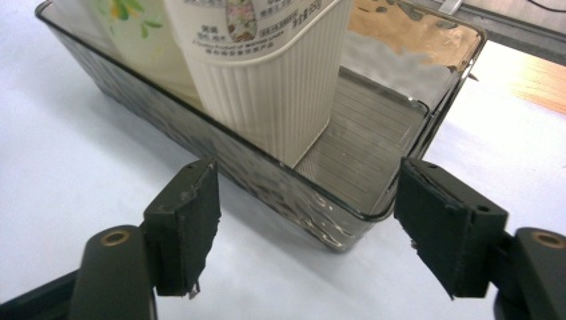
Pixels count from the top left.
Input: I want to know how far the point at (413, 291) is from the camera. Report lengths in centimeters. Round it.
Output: 18
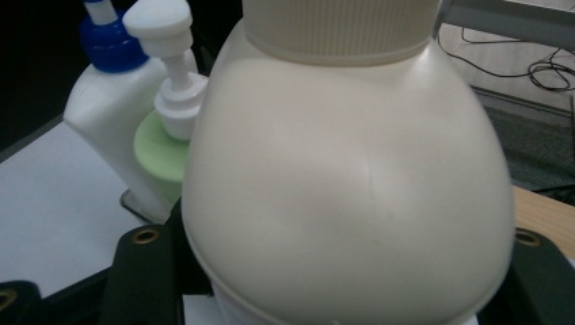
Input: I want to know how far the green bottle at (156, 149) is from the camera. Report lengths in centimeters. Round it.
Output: 17
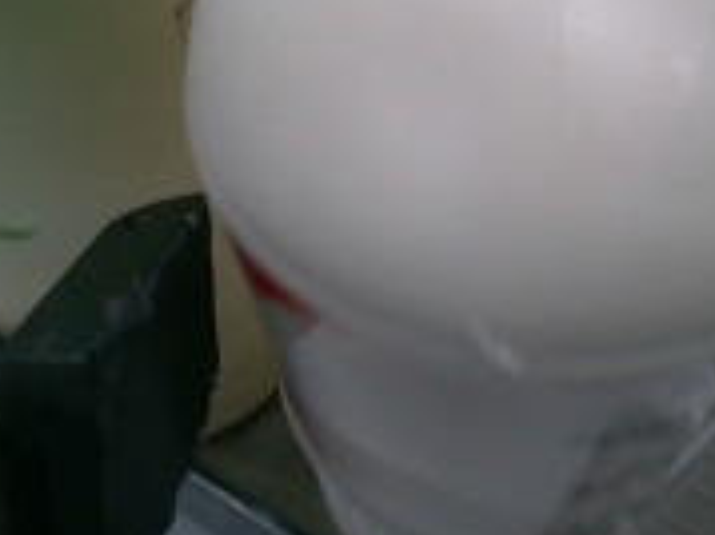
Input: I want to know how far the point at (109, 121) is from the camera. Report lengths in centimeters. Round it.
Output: 13
